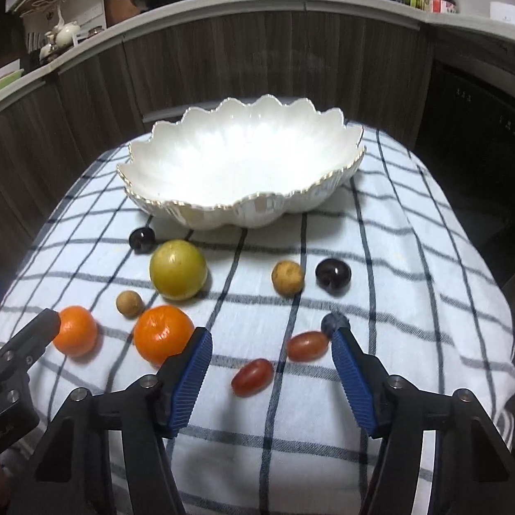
**Suppose the robot picks up the yellow-green fruit at pixel (177,268), then the blueberry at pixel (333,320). Which way does its hand move between the picks, left or right?**
right

**To crop this photo so the small brown fruit at pixel (129,303) is cut out but the blueberry stays in, which side should be trimmed: left or right?**
left

